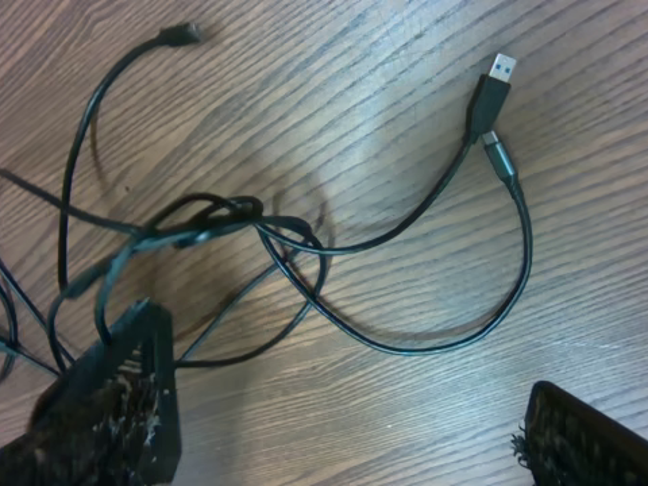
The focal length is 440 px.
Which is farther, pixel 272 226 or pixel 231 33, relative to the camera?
pixel 272 226

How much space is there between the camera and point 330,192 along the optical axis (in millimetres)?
280

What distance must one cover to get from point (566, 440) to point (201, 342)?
0.309 meters

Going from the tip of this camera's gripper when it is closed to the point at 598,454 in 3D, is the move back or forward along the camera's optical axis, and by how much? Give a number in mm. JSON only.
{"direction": "back", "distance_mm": 25}

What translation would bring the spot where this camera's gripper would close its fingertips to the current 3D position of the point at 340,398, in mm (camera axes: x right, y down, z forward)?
(9, 85, 241)

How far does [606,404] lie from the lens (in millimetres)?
281

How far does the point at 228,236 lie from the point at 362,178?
0.344 feet

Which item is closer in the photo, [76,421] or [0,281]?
[76,421]

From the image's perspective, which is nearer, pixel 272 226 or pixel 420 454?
pixel 272 226

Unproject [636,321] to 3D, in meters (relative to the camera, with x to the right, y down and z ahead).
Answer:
(0.192, 0.049, 0.258)

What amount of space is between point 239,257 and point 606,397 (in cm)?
26.6

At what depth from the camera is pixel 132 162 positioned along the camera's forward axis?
12.21 inches

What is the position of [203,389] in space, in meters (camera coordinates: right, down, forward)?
(-0.100, 0.122, 0.369)

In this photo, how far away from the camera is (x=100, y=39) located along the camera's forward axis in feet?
0.931

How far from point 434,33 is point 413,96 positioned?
0.034 meters

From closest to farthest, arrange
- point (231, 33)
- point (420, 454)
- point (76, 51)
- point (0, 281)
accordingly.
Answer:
point (231, 33)
point (76, 51)
point (420, 454)
point (0, 281)

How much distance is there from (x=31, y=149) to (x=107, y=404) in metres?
0.319

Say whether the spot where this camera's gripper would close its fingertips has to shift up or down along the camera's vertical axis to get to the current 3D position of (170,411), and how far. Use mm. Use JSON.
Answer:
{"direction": "down", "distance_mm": 56}

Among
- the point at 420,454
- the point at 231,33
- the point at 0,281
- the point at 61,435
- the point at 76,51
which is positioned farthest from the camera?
the point at 0,281

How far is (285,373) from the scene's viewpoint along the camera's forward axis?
341 millimetres

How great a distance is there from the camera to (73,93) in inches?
11.92

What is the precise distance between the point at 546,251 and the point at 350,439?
0.209 metres

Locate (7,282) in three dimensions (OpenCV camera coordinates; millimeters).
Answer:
(-269, 34, 383)

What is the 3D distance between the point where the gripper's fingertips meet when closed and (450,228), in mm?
194

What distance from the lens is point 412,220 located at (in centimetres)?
27.2

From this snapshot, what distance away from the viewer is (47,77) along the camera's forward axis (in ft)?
0.995

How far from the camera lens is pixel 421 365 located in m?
0.308
